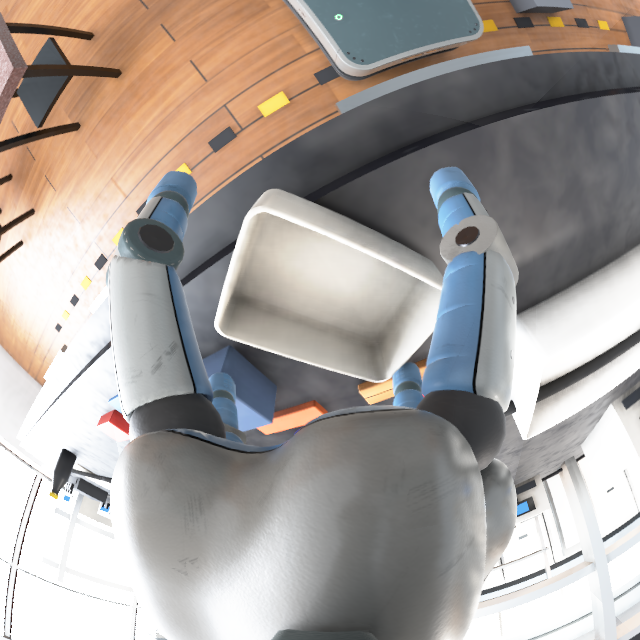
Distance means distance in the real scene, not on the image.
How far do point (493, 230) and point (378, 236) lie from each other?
9.9cm

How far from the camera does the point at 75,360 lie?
0.305m

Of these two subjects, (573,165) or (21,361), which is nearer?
(573,165)

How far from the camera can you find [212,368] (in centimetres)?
22.3

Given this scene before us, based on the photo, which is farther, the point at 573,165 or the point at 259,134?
the point at 259,134

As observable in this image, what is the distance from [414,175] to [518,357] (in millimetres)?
205

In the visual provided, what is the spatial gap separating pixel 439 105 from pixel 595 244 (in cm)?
19.9

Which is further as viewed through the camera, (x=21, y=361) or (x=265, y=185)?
(x=21, y=361)

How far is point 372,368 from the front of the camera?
0.207 metres

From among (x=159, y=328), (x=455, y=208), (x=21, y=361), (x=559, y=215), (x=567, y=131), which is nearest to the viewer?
(x=159, y=328)

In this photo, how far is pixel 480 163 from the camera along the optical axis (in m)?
0.137

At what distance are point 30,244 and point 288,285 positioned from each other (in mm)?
1894

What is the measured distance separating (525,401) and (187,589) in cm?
32.9

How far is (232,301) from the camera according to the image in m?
0.191

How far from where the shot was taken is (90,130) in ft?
2.172

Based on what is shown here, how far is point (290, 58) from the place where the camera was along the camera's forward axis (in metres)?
0.613

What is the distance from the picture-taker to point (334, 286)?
0.638ft

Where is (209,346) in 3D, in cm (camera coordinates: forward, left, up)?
(23.8, 10.1, -2.4)

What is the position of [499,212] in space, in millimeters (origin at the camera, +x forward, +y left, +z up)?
(158, -128, 77)

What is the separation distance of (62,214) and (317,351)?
155.3 cm

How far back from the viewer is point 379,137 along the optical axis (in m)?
0.157

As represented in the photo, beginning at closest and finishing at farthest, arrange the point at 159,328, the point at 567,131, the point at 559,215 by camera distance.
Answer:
the point at 159,328
the point at 567,131
the point at 559,215

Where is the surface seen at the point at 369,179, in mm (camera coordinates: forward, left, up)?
(150, -30, 85)
